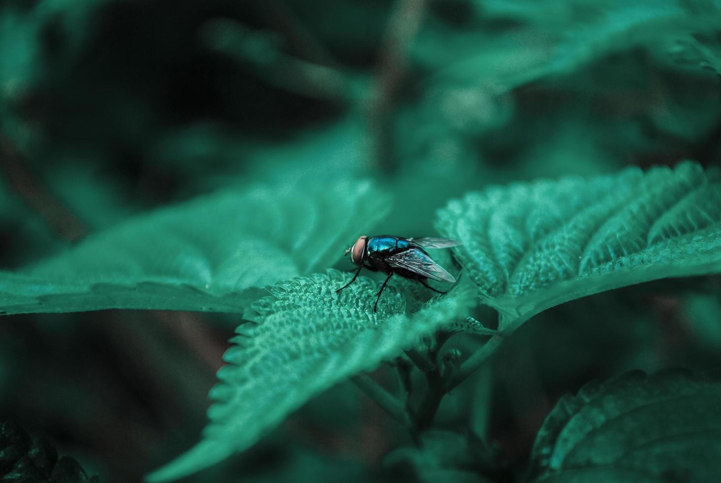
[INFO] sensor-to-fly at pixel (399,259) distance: 7.6 cm
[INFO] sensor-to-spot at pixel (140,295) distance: 6.4 cm
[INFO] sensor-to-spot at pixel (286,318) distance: 6.0 cm
